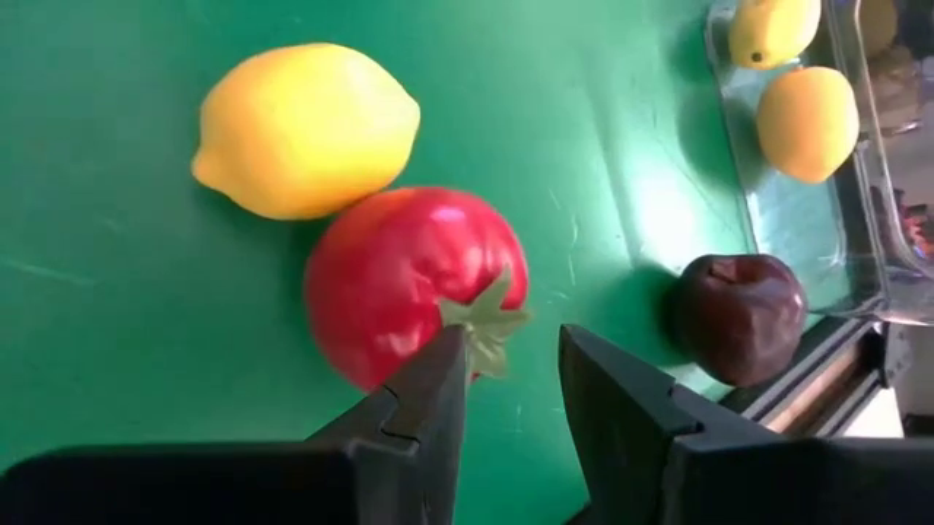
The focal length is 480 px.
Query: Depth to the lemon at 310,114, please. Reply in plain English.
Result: The depth of the lemon at 310,114 is 13.0 cm.
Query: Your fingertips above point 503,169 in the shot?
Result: No.
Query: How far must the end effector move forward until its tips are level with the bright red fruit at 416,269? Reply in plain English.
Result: The forward distance from the fingertips along the gripper's pointing direction to the bright red fruit at 416,269 is 2.4 cm.
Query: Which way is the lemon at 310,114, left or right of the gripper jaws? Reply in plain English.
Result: Horizontally, the lemon at 310,114 is offset from the gripper to the left.
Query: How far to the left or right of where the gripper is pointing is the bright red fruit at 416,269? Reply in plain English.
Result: Relative to the jaws, the side-to-side position of the bright red fruit at 416,269 is 2.7 cm to the left.
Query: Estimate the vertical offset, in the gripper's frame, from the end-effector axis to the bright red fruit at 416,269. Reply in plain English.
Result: The up/down offset of the bright red fruit at 416,269 from the tool axis, in the gripper's own frame, is 1.0 cm up.
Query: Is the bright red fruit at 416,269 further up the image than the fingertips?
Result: Yes.
